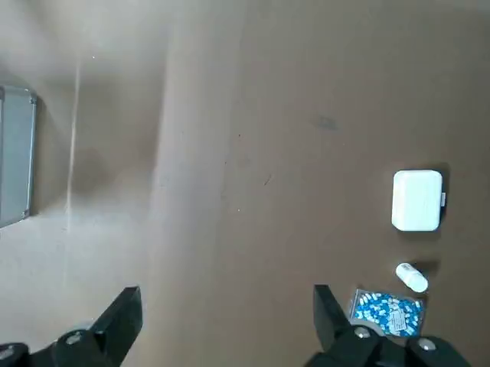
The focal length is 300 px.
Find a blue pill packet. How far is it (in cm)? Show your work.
Pixel: (396, 313)
Endpoints: (351, 307), (422, 320)
Apparent size = sqrt((422 - 351)^2 + (320 - 307)^2) = 72 px
Actual size ≈ 14.2 cm
Distance from the camera = focal length * actual size / apparent size = 300 * 14.2 / 72 = 59.2 cm
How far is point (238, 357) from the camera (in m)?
0.61
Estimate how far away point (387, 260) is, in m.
0.57
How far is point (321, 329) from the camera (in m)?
0.12
